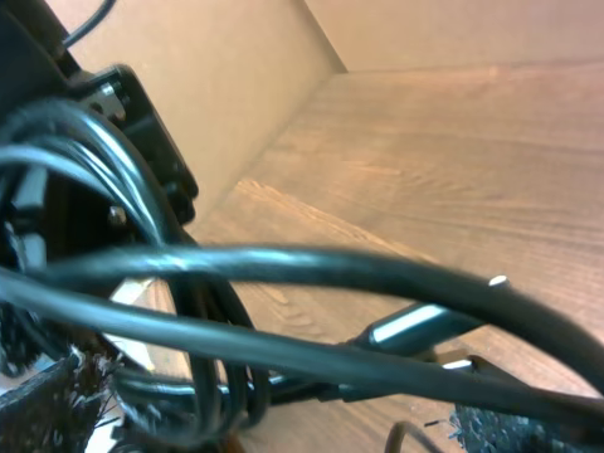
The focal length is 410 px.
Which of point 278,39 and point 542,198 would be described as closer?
point 542,198

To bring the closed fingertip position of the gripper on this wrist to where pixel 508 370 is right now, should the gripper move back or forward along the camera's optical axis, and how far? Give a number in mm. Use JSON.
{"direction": "forward", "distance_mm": 308}

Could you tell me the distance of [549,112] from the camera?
0.584 meters

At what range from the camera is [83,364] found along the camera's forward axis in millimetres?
81

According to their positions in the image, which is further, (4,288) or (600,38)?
(600,38)

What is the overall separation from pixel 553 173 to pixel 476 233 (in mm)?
118

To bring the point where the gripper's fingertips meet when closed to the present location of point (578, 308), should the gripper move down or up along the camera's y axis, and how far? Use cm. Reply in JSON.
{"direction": "down", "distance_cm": 4.6}

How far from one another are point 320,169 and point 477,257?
41.9cm

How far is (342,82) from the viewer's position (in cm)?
105.8

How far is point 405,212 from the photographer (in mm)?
627

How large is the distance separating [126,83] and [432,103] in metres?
0.702

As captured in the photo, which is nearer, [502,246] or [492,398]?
[492,398]

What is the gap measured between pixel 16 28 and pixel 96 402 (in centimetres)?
12.6

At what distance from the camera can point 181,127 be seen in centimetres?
97.0

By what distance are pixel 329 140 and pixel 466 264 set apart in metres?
0.486

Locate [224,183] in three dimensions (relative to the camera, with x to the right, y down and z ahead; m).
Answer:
(-0.204, -0.114, 1.069)

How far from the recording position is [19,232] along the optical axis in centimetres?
10.9

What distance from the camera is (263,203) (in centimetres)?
90.8

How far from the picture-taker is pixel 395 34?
838 mm

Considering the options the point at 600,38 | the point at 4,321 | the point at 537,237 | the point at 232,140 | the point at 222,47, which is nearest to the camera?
the point at 4,321

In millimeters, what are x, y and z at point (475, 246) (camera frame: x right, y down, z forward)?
(215, 24, 518)

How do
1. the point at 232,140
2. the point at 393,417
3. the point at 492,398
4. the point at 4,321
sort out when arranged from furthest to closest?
the point at 232,140, the point at 393,417, the point at 4,321, the point at 492,398

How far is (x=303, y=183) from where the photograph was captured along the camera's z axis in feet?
2.816

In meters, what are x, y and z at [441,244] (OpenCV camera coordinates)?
(0.184, 0.024, 0.549)

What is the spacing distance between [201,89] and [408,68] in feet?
1.566

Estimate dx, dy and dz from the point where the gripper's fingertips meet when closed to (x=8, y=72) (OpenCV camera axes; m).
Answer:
(-0.099, -0.088, 0.042)

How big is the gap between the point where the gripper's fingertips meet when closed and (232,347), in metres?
0.040
